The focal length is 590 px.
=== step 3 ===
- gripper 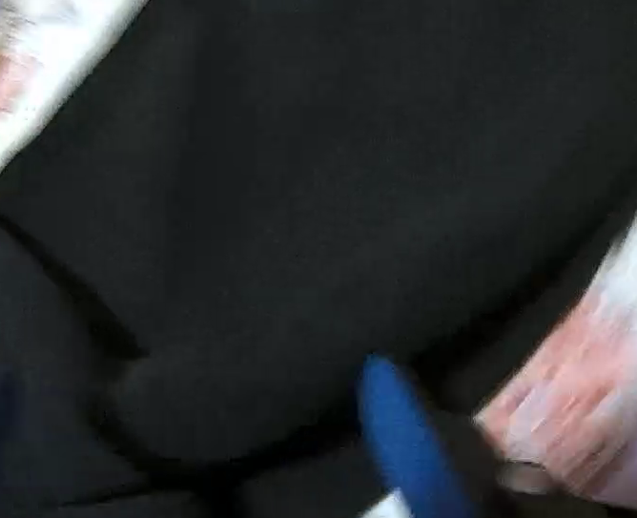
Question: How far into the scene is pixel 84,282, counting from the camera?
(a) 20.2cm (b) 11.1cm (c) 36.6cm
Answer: a

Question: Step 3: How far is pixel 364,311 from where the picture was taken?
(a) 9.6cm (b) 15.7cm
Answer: b

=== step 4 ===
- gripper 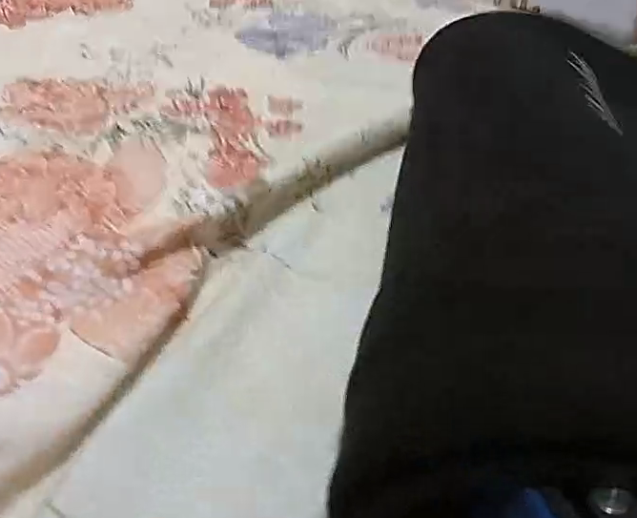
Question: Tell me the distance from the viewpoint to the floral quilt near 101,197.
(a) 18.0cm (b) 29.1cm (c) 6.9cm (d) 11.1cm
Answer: a

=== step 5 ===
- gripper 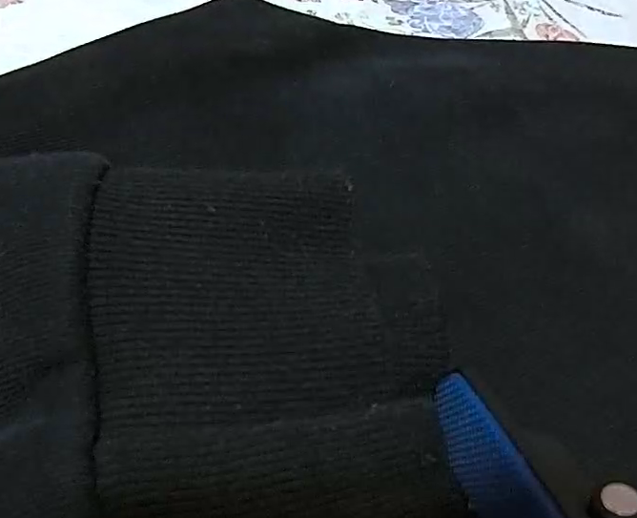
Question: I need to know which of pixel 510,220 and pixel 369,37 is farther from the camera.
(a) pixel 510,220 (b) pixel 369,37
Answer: b

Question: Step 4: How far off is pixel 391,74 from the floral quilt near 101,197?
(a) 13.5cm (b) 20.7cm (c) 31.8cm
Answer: b

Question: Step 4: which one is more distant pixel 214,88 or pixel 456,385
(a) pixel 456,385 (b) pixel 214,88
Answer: b

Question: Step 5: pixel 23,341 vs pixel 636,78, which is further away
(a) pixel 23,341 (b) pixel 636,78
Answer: b

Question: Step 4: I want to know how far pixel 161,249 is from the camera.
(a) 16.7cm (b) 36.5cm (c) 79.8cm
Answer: a

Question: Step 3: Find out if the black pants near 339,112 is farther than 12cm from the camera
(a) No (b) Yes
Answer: b

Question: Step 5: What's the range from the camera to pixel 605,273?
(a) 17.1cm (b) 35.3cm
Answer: a

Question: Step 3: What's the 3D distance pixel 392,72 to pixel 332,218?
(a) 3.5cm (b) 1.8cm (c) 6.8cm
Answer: c

